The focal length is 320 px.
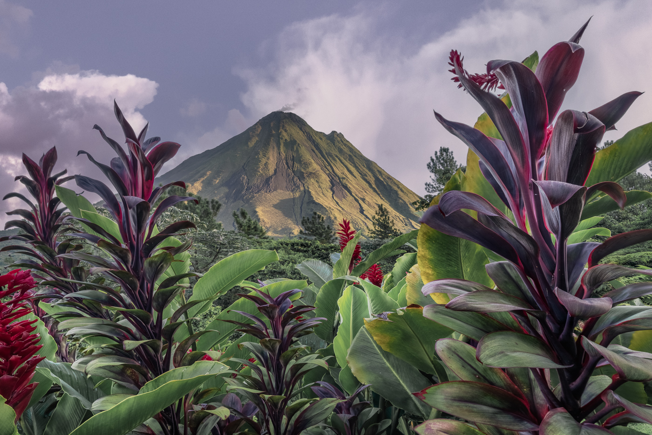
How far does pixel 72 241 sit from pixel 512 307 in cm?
215

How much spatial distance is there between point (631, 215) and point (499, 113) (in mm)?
12151

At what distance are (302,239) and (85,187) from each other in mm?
9921

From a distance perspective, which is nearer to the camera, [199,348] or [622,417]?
[622,417]

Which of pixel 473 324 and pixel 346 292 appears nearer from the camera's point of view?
pixel 473 324

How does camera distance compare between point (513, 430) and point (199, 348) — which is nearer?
point (513, 430)

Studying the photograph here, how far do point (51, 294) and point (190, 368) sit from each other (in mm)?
700

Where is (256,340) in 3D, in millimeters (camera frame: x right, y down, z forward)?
(-263, 463, 1203)

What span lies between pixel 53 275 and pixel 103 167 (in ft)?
2.59

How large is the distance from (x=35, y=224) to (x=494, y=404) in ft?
6.48

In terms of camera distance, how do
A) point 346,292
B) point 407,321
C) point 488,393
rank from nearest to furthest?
point 488,393 < point 407,321 < point 346,292

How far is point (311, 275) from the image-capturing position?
1.82 metres

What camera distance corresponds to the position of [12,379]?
54 centimetres

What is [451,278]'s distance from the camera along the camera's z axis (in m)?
0.65

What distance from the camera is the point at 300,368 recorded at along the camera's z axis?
2.75 feet

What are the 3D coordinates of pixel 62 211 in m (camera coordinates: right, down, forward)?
(-1.28, -0.03, 1.55)

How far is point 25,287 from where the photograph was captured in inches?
26.6

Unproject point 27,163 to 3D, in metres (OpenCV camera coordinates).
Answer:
(-1.38, -0.25, 1.46)

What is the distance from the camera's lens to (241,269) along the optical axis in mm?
1077

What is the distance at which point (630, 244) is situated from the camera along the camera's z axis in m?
0.45

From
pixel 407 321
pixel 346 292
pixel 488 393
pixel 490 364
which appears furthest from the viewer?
pixel 346 292

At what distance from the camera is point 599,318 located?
0.45m

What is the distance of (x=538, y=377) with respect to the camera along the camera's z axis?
18.2 inches
